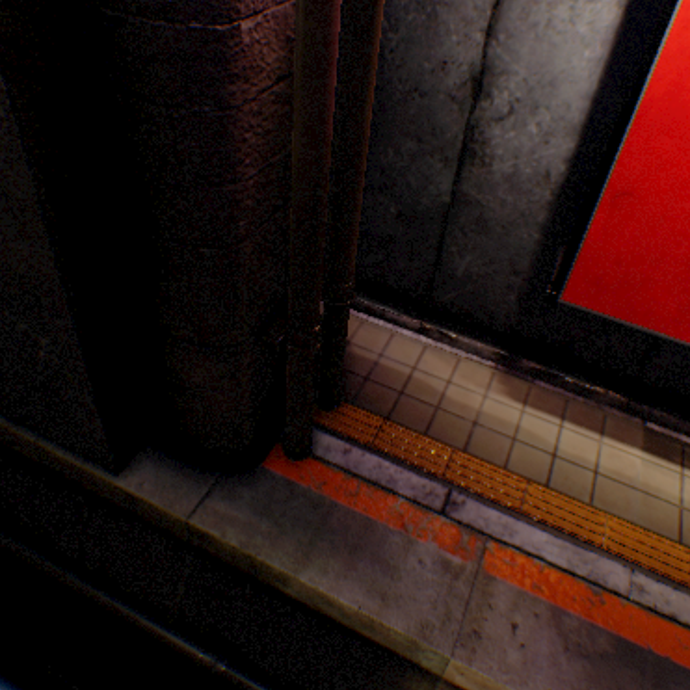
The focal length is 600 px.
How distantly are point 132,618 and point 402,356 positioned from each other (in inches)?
122

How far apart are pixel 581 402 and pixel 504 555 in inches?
69.3

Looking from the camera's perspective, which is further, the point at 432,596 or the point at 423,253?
the point at 423,253

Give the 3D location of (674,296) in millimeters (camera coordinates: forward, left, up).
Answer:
(3963, -2239, 338)

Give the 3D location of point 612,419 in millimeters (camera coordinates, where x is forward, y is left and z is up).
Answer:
(5382, -2416, -649)

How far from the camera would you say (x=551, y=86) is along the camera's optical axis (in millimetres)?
4043

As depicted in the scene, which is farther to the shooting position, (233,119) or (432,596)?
(432,596)

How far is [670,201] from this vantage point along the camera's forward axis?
3.57 meters

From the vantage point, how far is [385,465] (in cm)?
488

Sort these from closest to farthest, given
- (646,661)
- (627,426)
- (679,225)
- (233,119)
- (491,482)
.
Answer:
1. (233,119)
2. (679,225)
3. (646,661)
4. (491,482)
5. (627,426)

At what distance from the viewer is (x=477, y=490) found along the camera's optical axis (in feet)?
15.6

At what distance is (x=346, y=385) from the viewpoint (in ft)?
17.8

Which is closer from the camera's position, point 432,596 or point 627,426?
point 432,596

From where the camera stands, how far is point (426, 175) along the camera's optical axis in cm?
494

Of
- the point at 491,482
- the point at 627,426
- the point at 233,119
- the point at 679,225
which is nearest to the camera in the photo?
the point at 233,119

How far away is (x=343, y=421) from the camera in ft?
16.8

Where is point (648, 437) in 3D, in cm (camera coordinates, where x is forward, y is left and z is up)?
(526, -267, -80)

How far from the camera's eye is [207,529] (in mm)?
4421

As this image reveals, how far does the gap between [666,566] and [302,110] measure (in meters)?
4.09

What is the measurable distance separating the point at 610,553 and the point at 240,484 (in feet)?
9.16

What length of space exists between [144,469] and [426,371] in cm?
257

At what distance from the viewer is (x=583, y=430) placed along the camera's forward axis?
5.27 metres

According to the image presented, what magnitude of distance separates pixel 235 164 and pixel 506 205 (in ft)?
8.64
